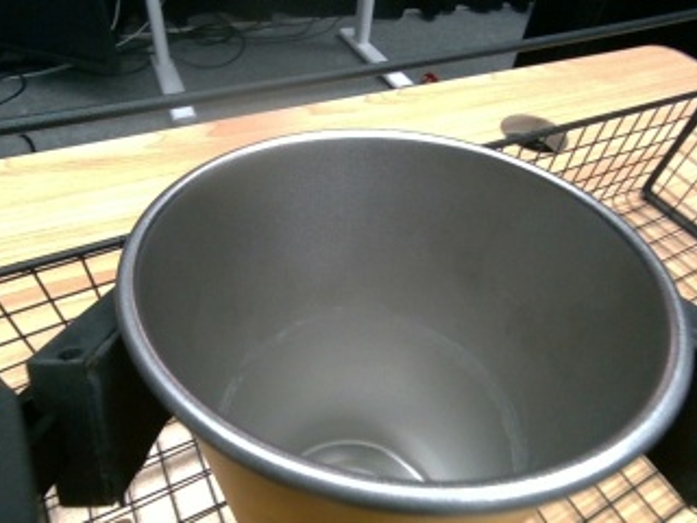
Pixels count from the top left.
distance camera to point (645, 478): 0.19 meters
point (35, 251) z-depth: 0.23 meters
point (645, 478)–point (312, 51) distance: 1.76 meters
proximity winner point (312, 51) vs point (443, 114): point (443, 114)
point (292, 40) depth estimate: 1.75 meters
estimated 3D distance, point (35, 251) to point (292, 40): 1.73 meters
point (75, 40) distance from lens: 1.25 meters
